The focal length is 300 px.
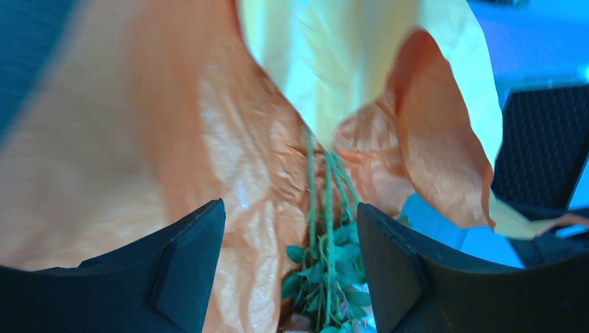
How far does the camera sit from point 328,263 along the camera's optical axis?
0.328 meters

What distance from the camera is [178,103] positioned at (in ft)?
0.716

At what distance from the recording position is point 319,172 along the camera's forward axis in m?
0.334

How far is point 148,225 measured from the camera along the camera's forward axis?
22.6 cm

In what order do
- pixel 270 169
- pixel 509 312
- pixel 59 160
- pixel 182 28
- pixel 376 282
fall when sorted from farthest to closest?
pixel 270 169, pixel 182 28, pixel 59 160, pixel 376 282, pixel 509 312

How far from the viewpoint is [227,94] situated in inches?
9.54

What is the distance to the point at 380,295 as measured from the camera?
105 millimetres

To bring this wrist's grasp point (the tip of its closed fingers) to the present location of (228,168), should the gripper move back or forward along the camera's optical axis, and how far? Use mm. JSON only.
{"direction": "forward", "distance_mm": 111}

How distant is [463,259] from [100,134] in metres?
0.208

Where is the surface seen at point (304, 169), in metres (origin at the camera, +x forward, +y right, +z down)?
(0.324, 0.011, 0.003)

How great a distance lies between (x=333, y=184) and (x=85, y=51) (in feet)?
0.835

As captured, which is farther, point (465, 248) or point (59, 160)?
point (465, 248)

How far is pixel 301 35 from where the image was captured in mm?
230

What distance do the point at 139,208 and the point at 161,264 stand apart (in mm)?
163

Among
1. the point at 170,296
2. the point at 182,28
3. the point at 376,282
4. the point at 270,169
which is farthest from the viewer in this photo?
the point at 270,169

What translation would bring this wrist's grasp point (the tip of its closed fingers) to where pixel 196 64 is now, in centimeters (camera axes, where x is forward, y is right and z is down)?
(7.0, -6.9, -9.4)

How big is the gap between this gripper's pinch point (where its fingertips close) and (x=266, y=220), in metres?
0.157

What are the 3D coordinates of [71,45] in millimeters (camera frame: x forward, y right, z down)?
(169, -127, -69)

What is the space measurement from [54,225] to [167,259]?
158 mm

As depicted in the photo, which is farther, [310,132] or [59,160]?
[310,132]

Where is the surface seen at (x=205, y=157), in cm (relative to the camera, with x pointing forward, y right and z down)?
(24.3, -7.2, -0.8)

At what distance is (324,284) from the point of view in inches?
13.20

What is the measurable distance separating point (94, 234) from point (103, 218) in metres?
0.012

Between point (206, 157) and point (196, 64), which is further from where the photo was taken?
point (206, 157)

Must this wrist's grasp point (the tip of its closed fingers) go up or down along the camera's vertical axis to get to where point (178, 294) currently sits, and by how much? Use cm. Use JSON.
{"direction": "down", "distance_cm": 1.9}

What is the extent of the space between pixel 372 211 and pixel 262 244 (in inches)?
7.79

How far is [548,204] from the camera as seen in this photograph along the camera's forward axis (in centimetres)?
61.1
